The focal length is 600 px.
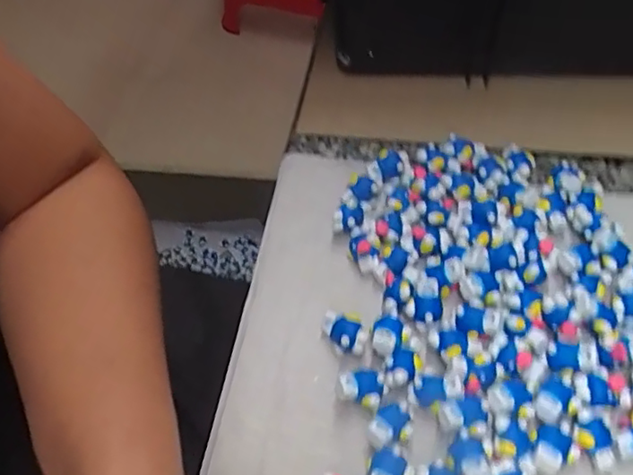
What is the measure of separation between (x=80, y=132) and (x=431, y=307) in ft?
0.652

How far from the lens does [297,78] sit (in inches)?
63.97

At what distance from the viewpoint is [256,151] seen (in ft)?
5.974

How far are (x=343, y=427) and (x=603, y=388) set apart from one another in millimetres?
101

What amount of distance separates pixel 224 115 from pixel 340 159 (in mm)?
1538

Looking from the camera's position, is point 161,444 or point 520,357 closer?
point 161,444

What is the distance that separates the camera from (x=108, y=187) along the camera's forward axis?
0.304 metres

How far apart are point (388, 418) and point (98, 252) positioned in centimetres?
14.2

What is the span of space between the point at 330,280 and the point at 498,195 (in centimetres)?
9.2

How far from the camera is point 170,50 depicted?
5.778ft

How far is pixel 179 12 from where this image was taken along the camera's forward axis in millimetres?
1690

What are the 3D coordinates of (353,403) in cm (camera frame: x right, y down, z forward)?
(1.5, 6.7, 24.1)

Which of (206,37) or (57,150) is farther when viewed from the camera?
(206,37)

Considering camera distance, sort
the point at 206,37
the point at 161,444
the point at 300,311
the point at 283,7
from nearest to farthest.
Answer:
the point at 161,444 < the point at 300,311 < the point at 283,7 < the point at 206,37

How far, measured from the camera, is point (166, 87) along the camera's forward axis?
1.807 metres

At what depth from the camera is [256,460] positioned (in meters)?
0.232

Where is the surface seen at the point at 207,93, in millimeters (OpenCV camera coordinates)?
(-324, -428, 1777)

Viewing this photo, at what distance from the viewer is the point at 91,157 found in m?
0.311

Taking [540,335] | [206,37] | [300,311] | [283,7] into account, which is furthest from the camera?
[206,37]

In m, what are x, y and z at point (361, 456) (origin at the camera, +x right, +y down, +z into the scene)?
(0.017, 0.084, 0.231)

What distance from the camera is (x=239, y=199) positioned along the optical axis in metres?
1.150

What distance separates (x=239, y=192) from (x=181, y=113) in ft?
2.650
